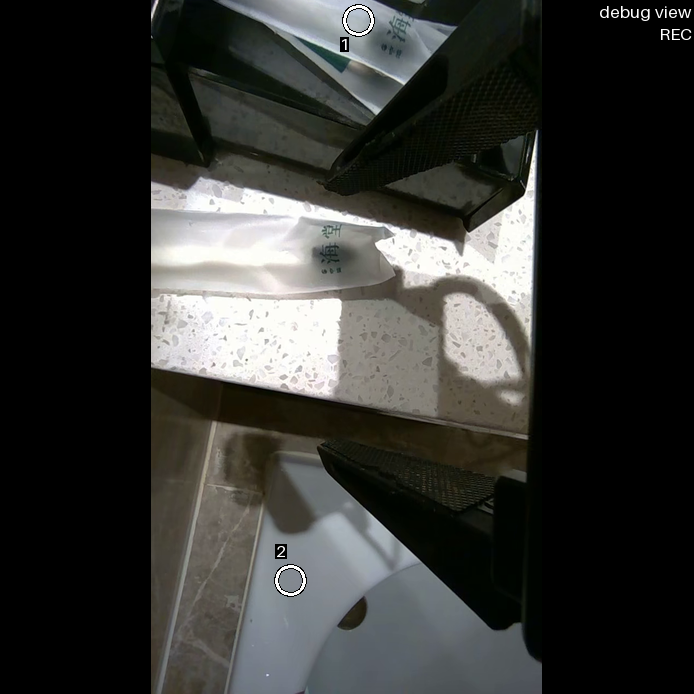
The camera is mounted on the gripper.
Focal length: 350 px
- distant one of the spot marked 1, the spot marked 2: The spot marked 2
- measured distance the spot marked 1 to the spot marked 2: 472 millimetres
